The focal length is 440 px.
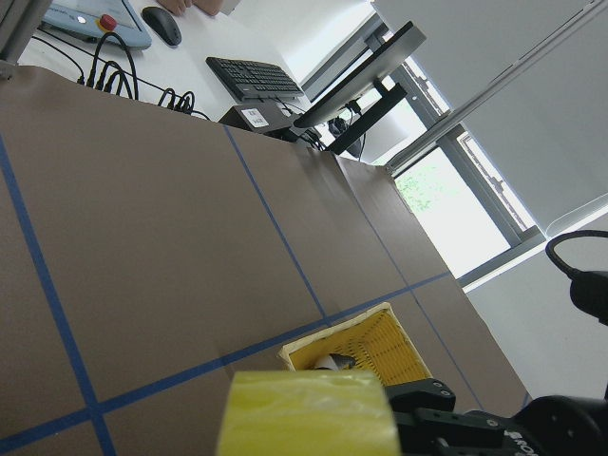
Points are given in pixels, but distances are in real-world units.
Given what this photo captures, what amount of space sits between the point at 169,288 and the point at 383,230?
0.73 m

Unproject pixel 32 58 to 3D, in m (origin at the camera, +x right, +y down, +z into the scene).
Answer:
(-0.407, -0.257, 0.658)

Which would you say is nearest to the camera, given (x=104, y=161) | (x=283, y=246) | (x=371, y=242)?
(x=104, y=161)

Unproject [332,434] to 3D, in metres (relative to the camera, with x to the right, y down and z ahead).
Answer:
(0.010, 0.068, 0.145)

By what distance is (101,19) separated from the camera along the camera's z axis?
823 mm

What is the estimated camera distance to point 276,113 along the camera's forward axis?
1.15 metres

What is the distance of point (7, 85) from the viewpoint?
18.96 inches

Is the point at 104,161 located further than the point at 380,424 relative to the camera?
Yes

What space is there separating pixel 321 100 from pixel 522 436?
2.901 feet

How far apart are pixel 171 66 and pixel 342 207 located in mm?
508

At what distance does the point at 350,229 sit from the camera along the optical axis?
979mm

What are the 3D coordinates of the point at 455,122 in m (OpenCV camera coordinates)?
(0.478, -0.340, 1.391)

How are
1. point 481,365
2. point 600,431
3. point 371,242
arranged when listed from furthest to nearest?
point 481,365 > point 371,242 > point 600,431

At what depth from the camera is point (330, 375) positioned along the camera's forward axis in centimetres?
17.8

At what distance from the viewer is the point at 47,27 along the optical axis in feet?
2.42

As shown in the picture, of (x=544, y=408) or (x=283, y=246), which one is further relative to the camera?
(x=283, y=246)

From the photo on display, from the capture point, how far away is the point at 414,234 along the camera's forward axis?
4.344ft

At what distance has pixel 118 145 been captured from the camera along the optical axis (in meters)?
0.57

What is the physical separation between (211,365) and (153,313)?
0.278 ft

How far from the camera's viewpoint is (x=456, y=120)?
1.39 meters

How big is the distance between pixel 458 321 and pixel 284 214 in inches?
25.10

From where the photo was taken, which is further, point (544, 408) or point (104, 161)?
point (104, 161)

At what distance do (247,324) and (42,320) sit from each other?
24.4 cm
